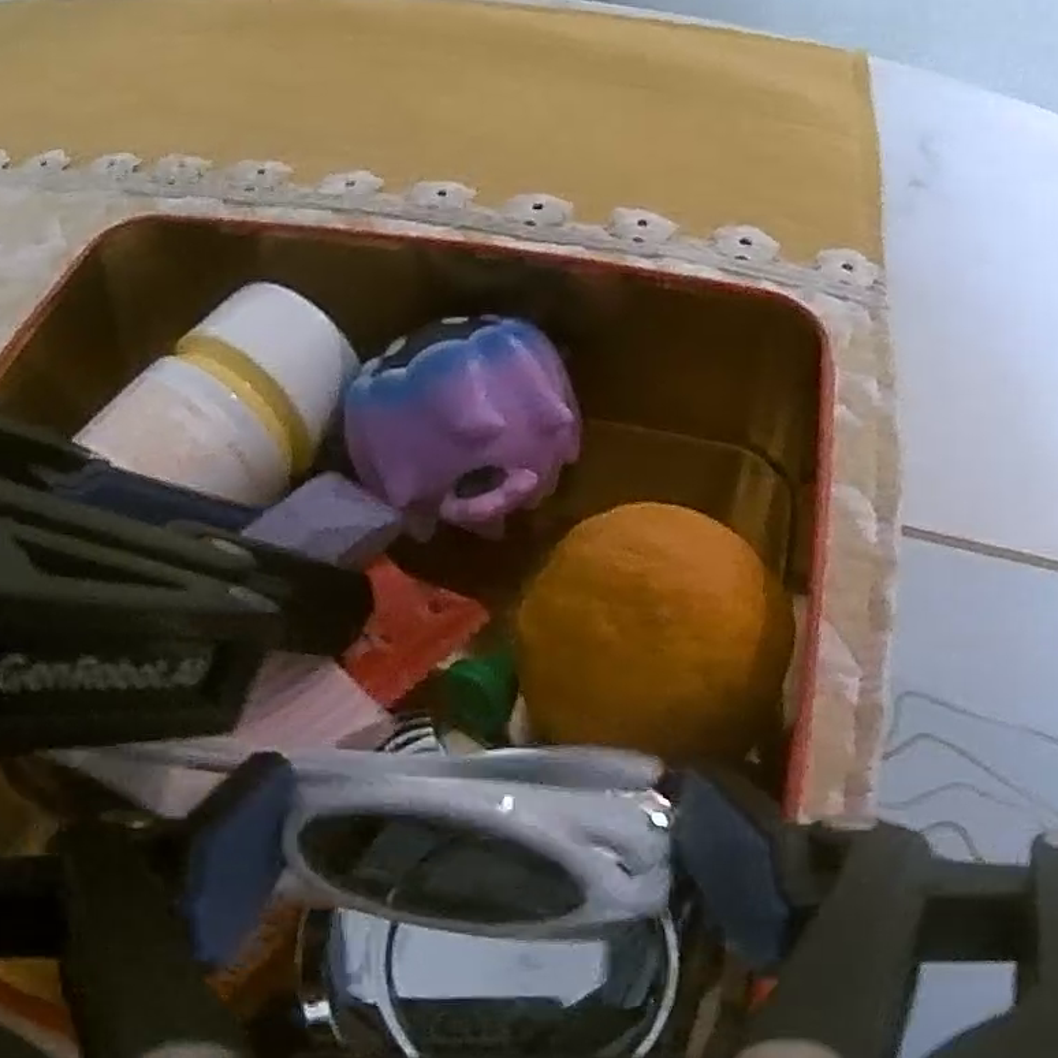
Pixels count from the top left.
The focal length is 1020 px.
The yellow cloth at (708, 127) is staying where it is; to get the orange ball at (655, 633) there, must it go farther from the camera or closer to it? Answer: farther
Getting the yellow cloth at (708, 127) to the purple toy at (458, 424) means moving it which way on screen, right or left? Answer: left
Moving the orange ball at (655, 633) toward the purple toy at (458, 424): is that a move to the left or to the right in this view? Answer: left
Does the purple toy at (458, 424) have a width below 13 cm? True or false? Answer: True.
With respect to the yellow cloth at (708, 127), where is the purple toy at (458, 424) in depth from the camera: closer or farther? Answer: closer
